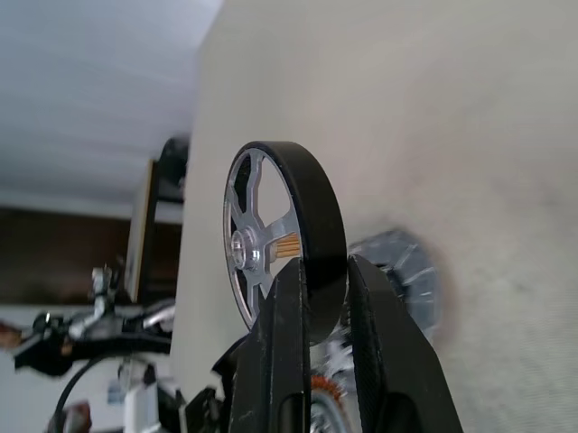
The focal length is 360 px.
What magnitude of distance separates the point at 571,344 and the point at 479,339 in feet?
0.118

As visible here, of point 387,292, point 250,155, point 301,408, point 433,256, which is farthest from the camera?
point 433,256

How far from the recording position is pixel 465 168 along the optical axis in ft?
0.571

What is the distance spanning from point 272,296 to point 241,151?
2.77 inches

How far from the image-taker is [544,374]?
14.1 cm

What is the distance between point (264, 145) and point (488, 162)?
11.2 cm

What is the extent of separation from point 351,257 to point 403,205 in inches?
4.88

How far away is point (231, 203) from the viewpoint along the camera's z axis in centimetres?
15.3

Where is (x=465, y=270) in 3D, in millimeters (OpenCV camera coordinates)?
(87, 26, 170)

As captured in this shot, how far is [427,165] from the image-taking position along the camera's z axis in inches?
7.66

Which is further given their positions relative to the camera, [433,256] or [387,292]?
[433,256]

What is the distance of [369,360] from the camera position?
0.223ft

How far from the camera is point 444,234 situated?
0.181m

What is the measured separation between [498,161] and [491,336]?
0.079 meters

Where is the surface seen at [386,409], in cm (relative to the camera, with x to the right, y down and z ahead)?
(1.8, 3.3, 6.1)

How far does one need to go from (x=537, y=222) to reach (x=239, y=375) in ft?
0.460

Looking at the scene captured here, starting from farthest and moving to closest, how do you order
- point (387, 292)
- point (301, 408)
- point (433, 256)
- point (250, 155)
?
point (433, 256)
point (250, 155)
point (387, 292)
point (301, 408)

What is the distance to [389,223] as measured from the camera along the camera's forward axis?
0.703 feet

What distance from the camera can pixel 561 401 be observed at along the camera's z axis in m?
0.135

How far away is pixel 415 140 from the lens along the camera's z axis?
0.670 feet

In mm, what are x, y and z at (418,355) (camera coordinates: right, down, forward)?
(25, 26, 66)

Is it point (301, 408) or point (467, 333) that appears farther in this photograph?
point (467, 333)

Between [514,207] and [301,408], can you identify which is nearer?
[301,408]
